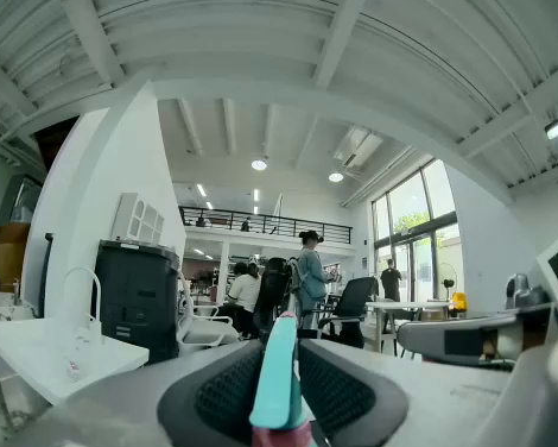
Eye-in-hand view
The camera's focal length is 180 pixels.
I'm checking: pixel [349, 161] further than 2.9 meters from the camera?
Yes.

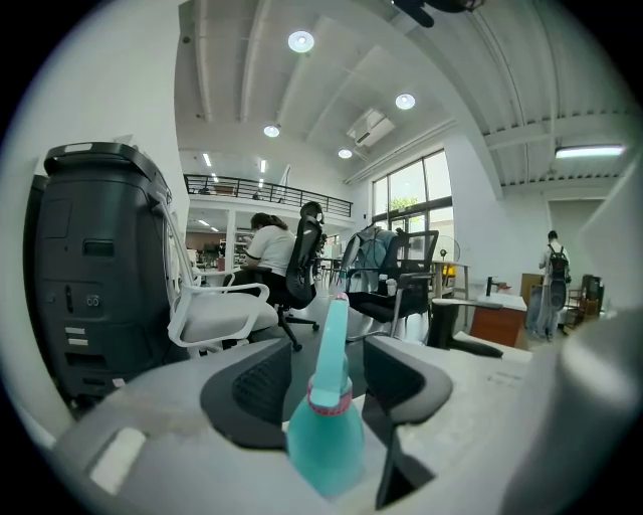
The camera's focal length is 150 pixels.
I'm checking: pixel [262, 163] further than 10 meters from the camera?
No.

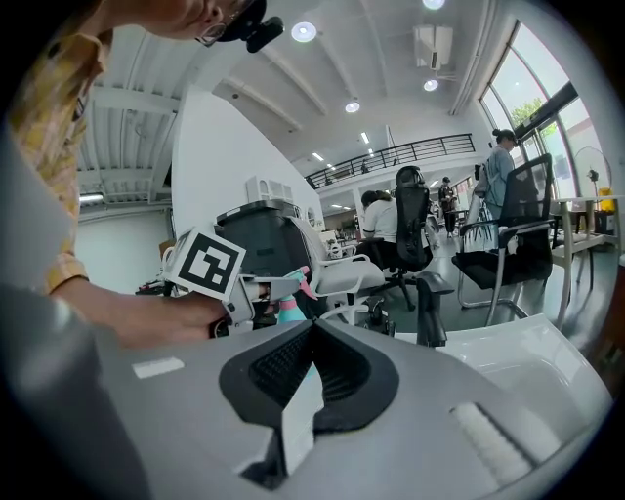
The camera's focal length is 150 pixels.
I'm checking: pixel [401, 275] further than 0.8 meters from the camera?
Yes.

